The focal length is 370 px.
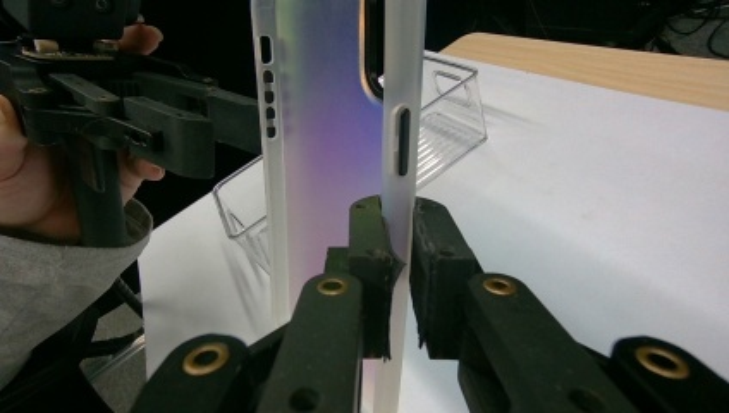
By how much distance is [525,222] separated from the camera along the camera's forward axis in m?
0.285

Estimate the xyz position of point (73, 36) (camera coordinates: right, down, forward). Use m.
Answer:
(-0.157, -0.092, 0.200)

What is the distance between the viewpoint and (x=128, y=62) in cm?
20.7

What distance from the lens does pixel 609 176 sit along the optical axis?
0.285 meters

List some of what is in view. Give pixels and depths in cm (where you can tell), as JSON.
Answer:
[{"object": "clear plastic tray", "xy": [447, 121]}, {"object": "translucent phone case", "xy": [322, 129], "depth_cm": 16.3}, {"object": "white table cover", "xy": [604, 191], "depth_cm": 27.7}]

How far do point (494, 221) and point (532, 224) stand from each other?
28 mm

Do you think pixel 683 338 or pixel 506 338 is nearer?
pixel 506 338

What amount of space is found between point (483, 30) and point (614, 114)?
3.822 feet

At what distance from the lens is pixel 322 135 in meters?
0.164

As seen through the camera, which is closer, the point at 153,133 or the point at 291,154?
the point at 153,133

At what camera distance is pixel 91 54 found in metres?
0.205

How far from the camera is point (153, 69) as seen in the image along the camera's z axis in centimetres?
21.3

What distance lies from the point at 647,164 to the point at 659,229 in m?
0.064

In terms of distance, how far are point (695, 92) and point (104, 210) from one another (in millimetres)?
486

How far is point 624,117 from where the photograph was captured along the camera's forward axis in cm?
32.0

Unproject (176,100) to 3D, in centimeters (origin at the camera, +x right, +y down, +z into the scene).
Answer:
(-9.8, -5.6, 19.6)

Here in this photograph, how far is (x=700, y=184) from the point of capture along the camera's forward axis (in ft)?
0.825

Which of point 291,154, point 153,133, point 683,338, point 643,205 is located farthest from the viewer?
point 643,205
